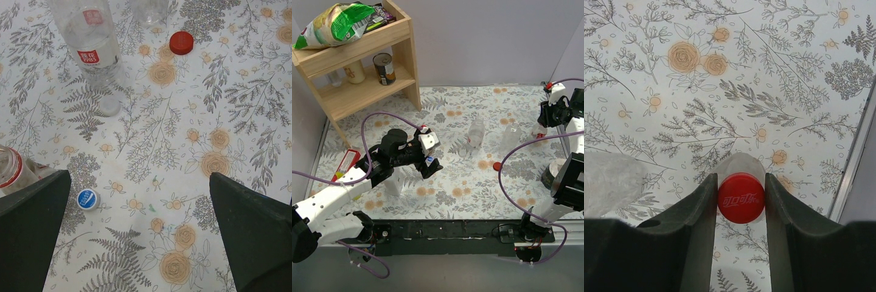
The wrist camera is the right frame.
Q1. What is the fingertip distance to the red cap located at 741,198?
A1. 15 mm

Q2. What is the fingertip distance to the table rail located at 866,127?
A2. 251 mm

